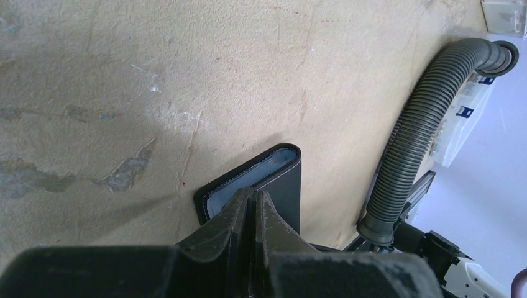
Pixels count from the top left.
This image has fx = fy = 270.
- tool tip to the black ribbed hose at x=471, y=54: 14.8 in
